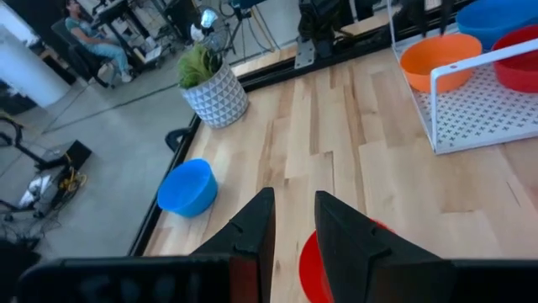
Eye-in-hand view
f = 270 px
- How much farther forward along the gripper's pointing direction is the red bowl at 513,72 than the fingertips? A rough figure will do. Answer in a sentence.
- The red bowl at 513,72 lies ahead of the gripper tips, along the gripper axis, by 12 in.
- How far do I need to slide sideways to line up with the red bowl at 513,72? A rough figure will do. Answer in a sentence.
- Measured left/right from the fingertips, the red bowl at 513,72 sits 13 in to the right.
